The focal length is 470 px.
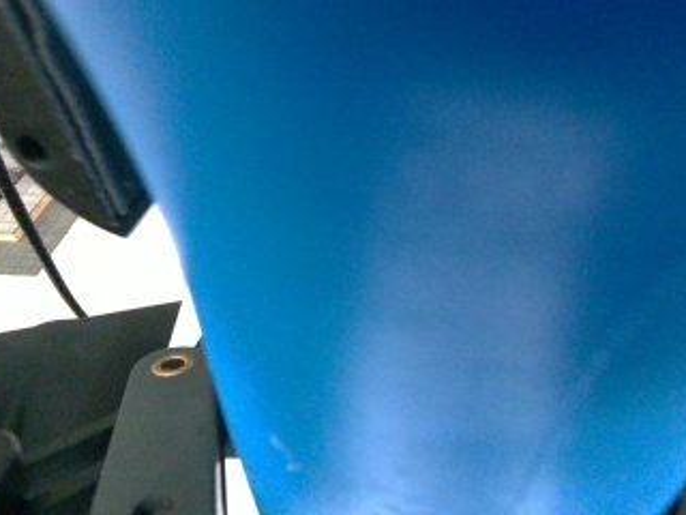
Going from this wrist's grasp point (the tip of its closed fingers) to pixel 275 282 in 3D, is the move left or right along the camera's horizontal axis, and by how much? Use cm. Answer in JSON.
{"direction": "left", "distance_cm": 1.9}

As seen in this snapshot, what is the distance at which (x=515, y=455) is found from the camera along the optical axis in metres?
0.060

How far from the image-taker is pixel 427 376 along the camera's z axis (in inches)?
2.08

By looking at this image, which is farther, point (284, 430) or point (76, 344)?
point (76, 344)

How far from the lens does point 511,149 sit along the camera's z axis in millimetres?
38

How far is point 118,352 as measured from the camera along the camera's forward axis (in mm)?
368

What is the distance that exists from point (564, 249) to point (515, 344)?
0.040 feet

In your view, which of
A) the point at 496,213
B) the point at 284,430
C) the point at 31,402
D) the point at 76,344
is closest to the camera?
the point at 496,213

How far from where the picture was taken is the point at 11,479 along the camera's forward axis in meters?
0.064

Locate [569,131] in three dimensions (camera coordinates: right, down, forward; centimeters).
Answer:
(1.8, -1.0, 3.6)

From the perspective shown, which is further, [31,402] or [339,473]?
[31,402]

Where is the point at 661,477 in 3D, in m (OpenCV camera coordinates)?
(0.044, 0.031, 0.063)

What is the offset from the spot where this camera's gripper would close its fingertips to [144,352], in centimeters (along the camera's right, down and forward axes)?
(-16.7, 6.8, 25.7)

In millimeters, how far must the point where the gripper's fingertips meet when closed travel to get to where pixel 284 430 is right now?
54

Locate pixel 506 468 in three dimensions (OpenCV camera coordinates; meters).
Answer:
(0.022, 0.029, 0.062)

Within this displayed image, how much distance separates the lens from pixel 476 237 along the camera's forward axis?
42mm

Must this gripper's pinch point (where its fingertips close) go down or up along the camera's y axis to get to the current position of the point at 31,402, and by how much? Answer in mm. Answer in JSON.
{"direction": "down", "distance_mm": 97}

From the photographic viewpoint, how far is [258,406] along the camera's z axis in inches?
2.50

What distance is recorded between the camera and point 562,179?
0.126 ft

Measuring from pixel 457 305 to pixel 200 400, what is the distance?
1.99 inches

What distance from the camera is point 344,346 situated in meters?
0.052

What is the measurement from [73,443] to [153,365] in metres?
0.017

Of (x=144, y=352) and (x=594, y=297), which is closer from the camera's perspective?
(x=594, y=297)

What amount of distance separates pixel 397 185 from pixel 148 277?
52.78 inches

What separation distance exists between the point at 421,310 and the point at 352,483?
36 mm

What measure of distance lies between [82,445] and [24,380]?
338mm

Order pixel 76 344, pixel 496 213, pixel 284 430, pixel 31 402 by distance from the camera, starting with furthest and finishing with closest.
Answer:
1. pixel 76 344
2. pixel 31 402
3. pixel 284 430
4. pixel 496 213
